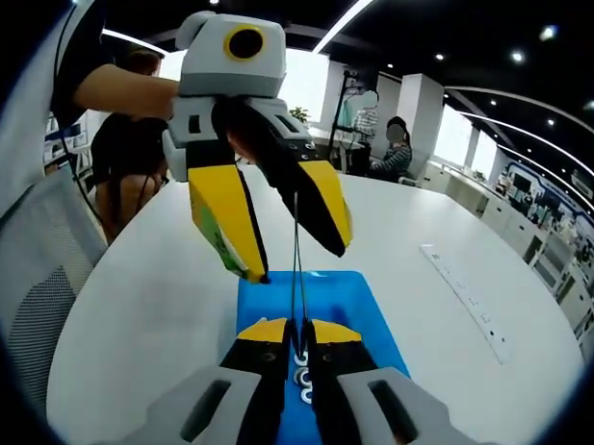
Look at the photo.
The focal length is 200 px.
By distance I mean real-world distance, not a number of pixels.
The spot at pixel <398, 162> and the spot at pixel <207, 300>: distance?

Close to 208 centimeters.

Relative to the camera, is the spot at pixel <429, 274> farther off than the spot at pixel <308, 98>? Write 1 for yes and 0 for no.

0

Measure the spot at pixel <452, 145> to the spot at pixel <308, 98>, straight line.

Roughly 363 centimeters in a straight line.

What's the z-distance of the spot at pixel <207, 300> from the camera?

About 20 centimeters from the camera.

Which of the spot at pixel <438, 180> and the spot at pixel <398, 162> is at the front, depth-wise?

The spot at pixel <398, 162> is closer to the camera.

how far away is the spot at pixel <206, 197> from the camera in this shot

That's 7 centimeters.

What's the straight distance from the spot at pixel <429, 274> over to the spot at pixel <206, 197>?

Close to 35 centimeters.

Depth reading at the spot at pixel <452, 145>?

Its depth is about 364 centimeters.

